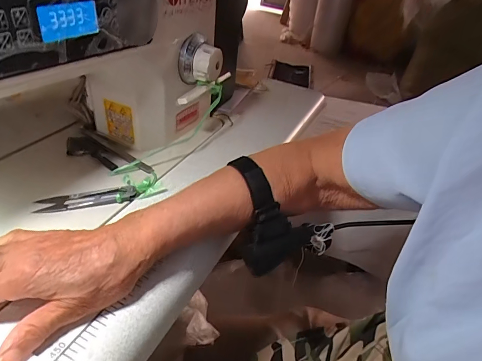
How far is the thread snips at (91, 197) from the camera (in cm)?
37.2
